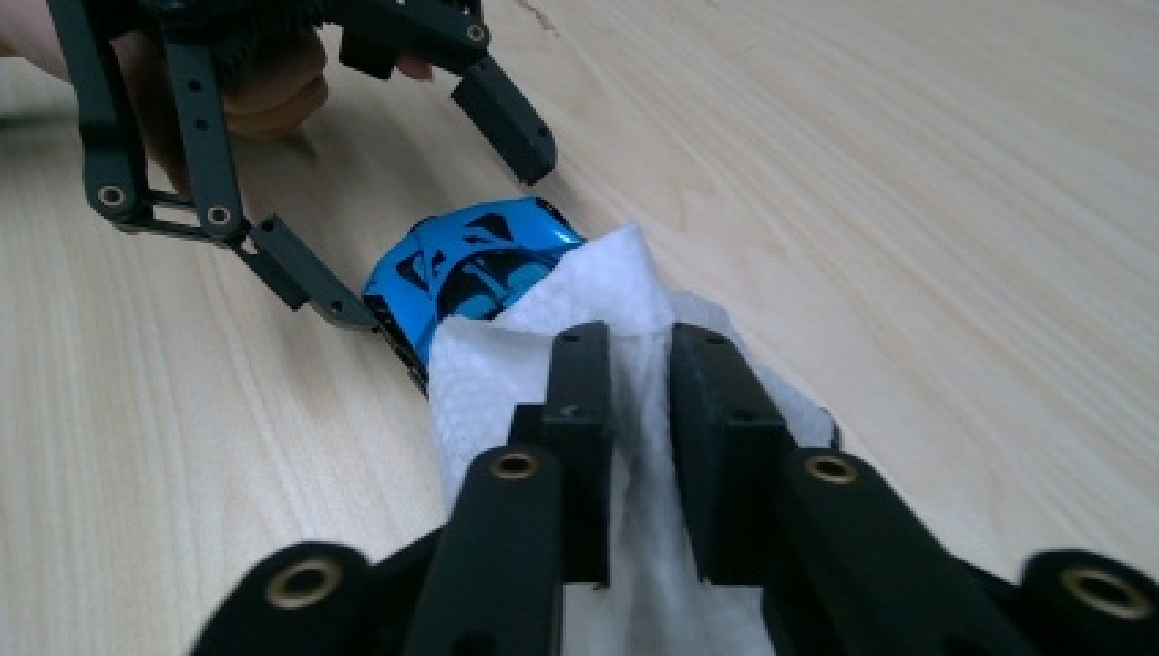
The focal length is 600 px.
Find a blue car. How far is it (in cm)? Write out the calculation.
Location: (468, 261)
Endpoints: (387, 336), (538, 198)
Apparent size = √((538 − 387)² + (336 − 198)²) = 205 px
Actual size ≈ 6.5 cm
Distance from the camera = focal length × actual size ÷ apparent size = 600 × 6.5 ÷ 205 = 19.0 cm
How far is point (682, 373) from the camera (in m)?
0.09
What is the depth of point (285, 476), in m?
0.17
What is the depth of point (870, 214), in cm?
21.8
